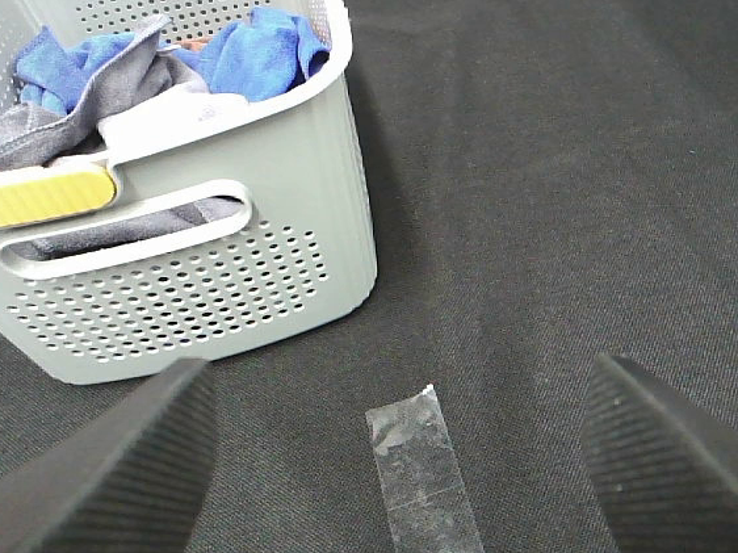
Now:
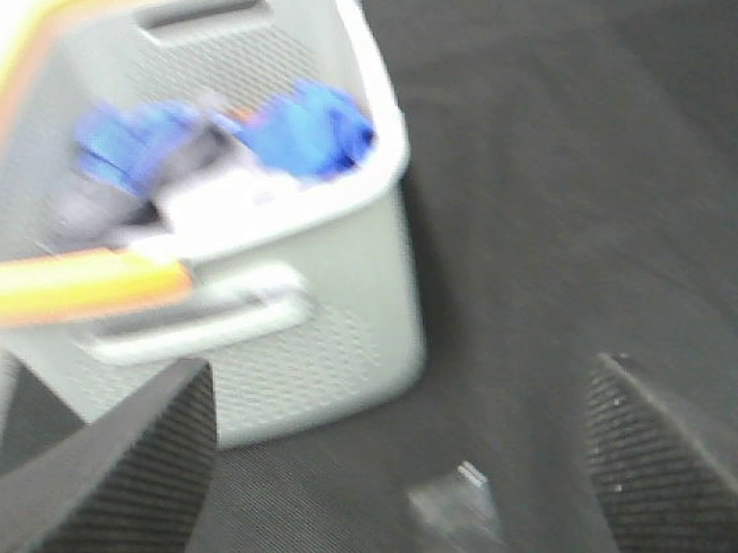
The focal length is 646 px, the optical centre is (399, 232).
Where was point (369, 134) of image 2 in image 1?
[324, 54]
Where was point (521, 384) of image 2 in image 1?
[479, 303]
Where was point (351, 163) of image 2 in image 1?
[303, 80]
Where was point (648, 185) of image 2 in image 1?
[612, 107]
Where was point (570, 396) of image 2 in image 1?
[528, 313]
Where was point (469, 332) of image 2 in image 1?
[427, 256]
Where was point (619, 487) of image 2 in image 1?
on the gripper
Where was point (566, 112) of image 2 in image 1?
[532, 37]
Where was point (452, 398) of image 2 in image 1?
[409, 319]
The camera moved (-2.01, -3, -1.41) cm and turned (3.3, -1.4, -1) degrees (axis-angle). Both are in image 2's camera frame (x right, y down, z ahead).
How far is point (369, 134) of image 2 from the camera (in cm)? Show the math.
In image 1: (324, 54)
Lens distortion: small
With the camera's turn undone = (324, 54) rotated by (-3.3, 1.4, 1) degrees = (344, 93)
Shift in y = 93 − 134 = -41 px
Pixels from centre = 93 − 232 = -139 px
Depth = (focal length × move down − pixels from centre × move ahead) ÷ shift = (646 × (-3) − (-139) × (-1.41)) ÷ (-41) = (-1938 − 195.99) ÷ (-41) = -2133.99 ÷ (-41) = 52.0 cm
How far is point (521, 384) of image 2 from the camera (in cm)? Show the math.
In image 1: (479, 303)
Lens distortion: small
With the camera's turn undone = (479, 303) rotated by (-3.3, 1.4, 1) degrees = (494, 343)
Shift in y = 343 − 384 = -41 px
Pixels from centre = 343 − 232 = 111 px
Depth = (focal length × move down − pixels from centre × move ahead) ÷ shift = (646 × (-3) − 111 × (-1.41)) ÷ (-41) = (-1938 − (-156.51)) ÷ (-41) = -1781.49 ÷ (-41) = 43.5 cm
